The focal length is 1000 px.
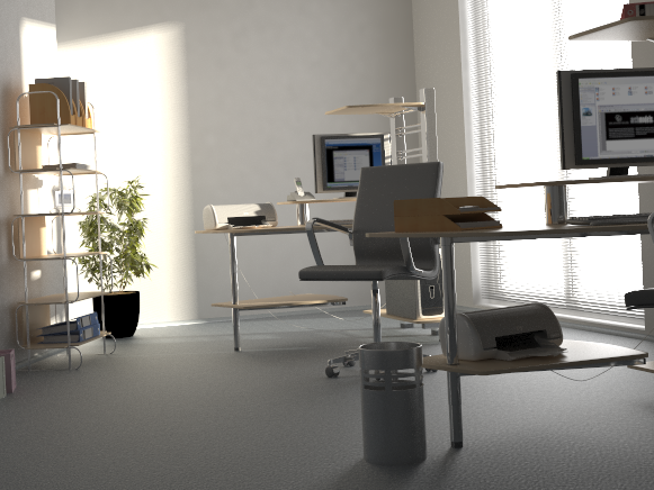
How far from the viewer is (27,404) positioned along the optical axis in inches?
180

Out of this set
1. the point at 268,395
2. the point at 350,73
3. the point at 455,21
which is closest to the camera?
the point at 268,395

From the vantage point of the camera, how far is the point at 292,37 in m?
7.93

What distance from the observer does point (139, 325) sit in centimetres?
752

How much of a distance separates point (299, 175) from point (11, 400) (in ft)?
12.3

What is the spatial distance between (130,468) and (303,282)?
4724 millimetres

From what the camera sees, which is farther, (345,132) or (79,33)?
(345,132)

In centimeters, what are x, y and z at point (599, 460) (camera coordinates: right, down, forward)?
(85, 67, 318)

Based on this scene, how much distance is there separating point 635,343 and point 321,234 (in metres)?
3.06

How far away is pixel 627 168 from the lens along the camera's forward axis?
3.89 meters

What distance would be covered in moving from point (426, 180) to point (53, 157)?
8.58ft

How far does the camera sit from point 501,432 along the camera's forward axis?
11.9 feet

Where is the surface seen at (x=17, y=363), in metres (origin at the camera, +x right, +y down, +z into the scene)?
(-1.78, 0.68, 5.72)

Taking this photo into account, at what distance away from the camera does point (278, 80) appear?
25.9 feet

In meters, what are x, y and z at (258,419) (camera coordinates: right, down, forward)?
(-0.27, 0.70, 4.00)

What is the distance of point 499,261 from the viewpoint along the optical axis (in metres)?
7.37

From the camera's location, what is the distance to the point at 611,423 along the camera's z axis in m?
3.68

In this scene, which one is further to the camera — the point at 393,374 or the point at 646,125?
the point at 646,125

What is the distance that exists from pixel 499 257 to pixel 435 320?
5.80 ft

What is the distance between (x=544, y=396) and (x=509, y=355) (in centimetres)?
91

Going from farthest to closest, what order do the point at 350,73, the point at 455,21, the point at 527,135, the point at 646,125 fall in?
the point at 350,73 > the point at 455,21 > the point at 527,135 > the point at 646,125

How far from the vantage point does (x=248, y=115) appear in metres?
7.81

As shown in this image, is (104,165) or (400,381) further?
(104,165)
